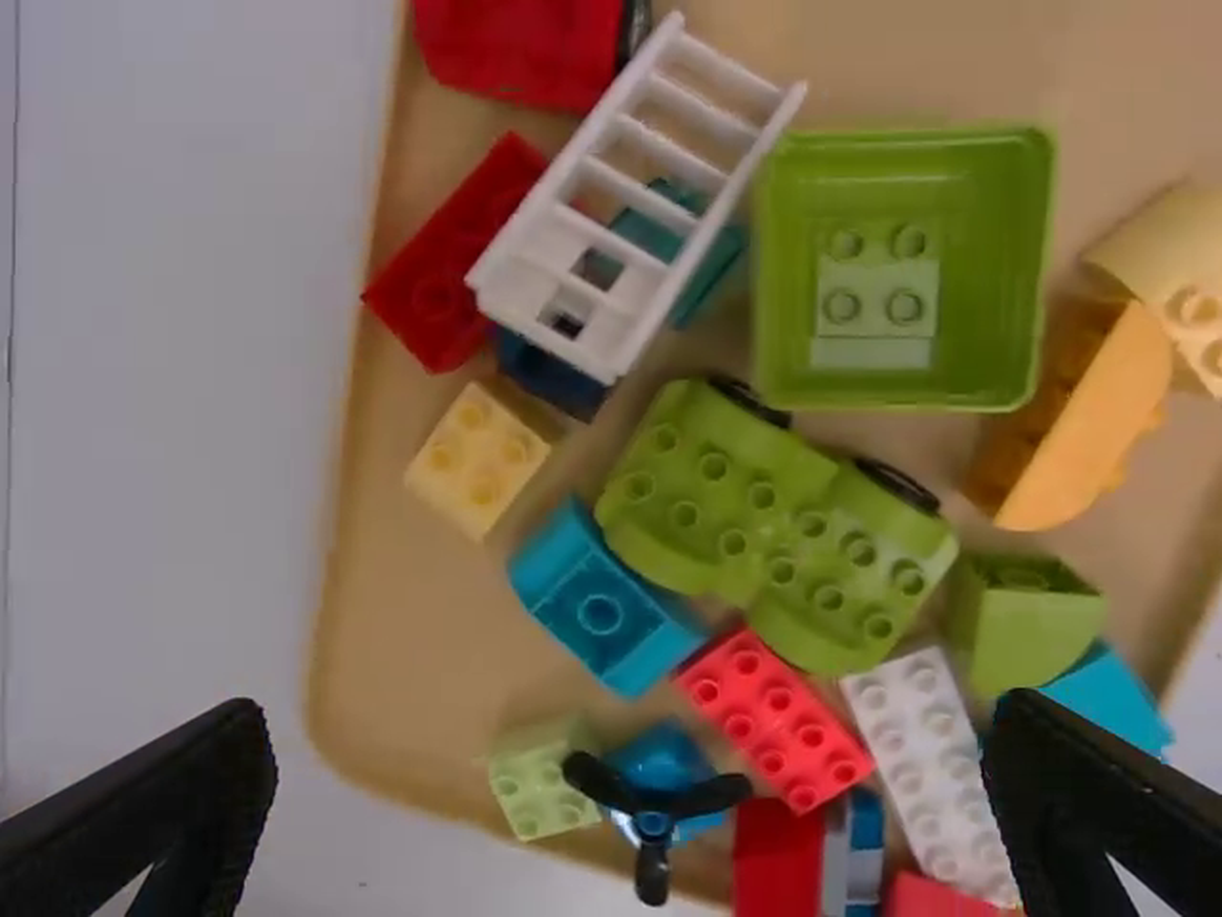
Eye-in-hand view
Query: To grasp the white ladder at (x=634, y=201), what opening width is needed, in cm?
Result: About 4.2 cm across.
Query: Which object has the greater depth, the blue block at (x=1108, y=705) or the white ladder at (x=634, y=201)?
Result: the blue block
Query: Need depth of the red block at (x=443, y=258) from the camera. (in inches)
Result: Estimated at 8.2 in.
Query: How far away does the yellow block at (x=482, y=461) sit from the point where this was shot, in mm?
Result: It's roughly 219 mm from the lens.
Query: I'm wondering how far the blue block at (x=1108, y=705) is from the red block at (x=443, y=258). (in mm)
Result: Best guess: 224 mm.
